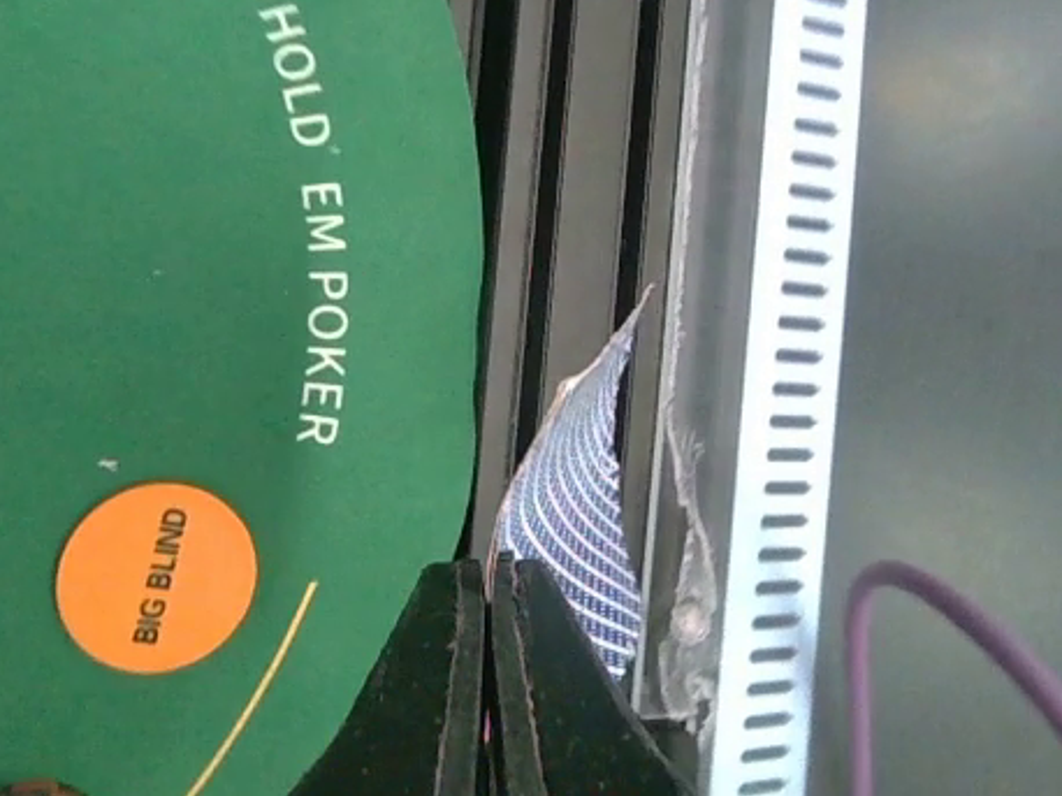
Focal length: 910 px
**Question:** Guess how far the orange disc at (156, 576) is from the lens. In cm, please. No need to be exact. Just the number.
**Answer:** 23

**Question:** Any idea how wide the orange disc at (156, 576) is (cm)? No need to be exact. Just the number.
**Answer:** 5

